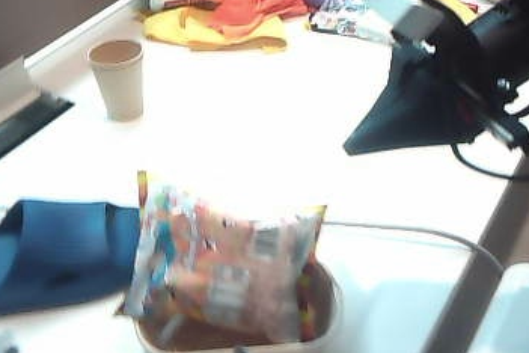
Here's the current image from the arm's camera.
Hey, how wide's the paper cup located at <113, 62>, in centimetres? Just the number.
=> 5.8
